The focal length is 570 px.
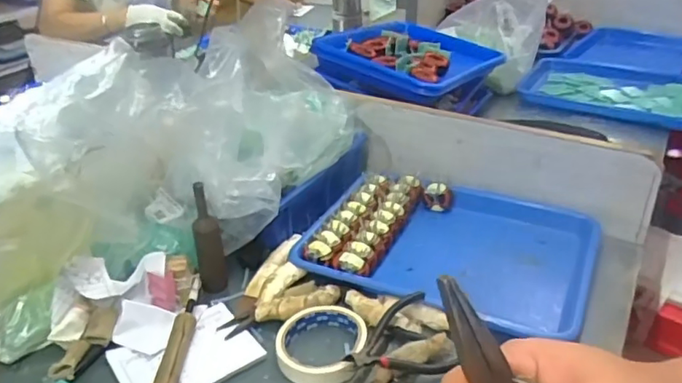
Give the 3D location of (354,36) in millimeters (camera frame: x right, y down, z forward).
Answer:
(24, -281, 1034)

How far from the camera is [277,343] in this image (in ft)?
1.906

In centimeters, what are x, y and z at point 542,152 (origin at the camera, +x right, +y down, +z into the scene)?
(26.5, -5.1, 75.2)

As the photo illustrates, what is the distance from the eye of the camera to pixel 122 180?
74.9 centimetres

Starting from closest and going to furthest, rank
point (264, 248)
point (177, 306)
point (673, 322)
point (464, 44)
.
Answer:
point (177, 306) → point (264, 248) → point (673, 322) → point (464, 44)

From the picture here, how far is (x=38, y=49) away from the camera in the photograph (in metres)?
1.171

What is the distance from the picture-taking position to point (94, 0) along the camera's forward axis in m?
1.506

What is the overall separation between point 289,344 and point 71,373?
0.698 ft

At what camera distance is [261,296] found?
64.3 cm

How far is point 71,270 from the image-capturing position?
23.76 inches

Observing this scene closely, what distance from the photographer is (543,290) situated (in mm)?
652

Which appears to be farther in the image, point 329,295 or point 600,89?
point 600,89

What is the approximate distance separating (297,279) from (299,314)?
0.070m

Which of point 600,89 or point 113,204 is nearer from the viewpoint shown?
point 113,204

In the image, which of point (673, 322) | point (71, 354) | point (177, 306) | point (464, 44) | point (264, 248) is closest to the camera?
point (71, 354)

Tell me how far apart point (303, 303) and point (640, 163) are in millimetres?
433

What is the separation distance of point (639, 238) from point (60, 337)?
0.690m

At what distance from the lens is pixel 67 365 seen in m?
0.554

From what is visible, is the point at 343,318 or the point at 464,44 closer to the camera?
the point at 343,318

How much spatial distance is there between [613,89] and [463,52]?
1.171 feet

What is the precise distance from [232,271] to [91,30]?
3.333ft

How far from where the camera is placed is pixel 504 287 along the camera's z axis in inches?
25.98

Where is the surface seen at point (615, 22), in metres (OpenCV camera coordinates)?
(0.728, -0.448, 1.517)
